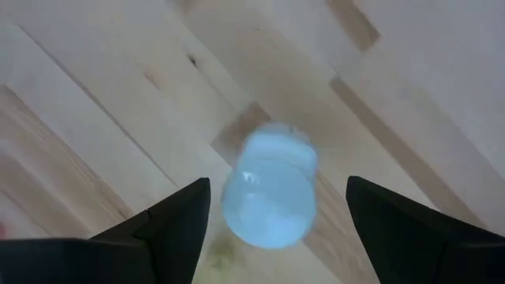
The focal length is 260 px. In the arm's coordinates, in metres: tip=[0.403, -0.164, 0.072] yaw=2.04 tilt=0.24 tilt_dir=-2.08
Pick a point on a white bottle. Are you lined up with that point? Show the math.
White bottle: pixel (269, 196)
Spot straight below the gripper: (278, 189)
Offset right in the image: about -0.003 m
Offset up in the image: about -0.001 m
Image right, in the arm's axes = (cos(yaw), sin(yaw)) = (cos(2.04), sin(2.04)) = (-0.452, 0.892)
Image up, in the arm's axes = (-sin(yaw), cos(yaw)) = (-0.892, -0.452)
Move = offset right * image right + offset up * image up = -0.003 * (-0.452, 0.892) + (-0.001) * (-0.892, -0.452) = (0.002, -0.002) m
Goal = tip + move = (0.403, -0.164) + (0.002, -0.002) = (0.405, -0.166) m
Length of the move = sqrt(0.002^2 + (-0.002)^2) = 0.003 m
Lined up (within 0.02 m)? 0.003 < 0.02, so yes
